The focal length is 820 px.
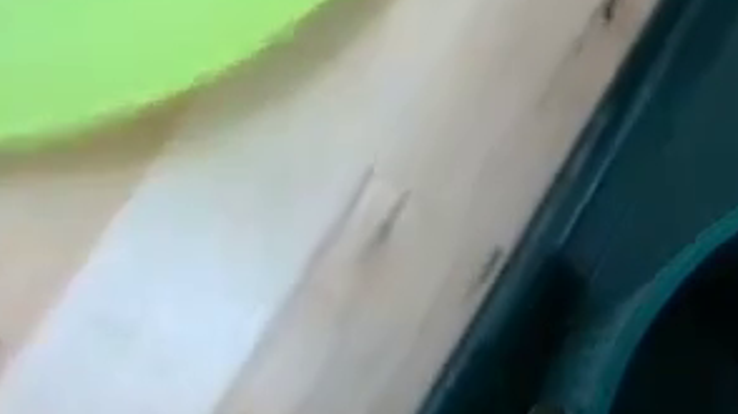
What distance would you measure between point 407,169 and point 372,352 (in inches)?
1.80

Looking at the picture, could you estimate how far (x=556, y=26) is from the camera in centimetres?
21.1

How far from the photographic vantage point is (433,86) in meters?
0.21

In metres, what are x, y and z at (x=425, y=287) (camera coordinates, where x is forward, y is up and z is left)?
(0.198, -0.020, -0.014)

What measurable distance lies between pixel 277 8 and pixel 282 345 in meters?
0.08

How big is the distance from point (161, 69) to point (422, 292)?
7.6 centimetres

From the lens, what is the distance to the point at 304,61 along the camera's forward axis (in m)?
0.21

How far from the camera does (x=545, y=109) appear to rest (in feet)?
0.68

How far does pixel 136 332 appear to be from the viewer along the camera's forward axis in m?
0.20

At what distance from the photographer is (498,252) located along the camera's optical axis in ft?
0.66

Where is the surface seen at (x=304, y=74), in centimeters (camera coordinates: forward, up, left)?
(20.8, 3.2, 1.4)

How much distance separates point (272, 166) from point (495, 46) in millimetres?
64

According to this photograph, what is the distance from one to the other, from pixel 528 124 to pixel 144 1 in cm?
9.3

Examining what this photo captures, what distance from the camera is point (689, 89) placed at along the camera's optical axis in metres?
0.21

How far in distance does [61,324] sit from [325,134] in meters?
0.07

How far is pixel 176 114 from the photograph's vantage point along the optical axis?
0.21 m

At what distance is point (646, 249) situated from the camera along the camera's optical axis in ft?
0.66

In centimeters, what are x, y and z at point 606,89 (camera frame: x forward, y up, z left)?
(20.7, 3.1, -6.1)
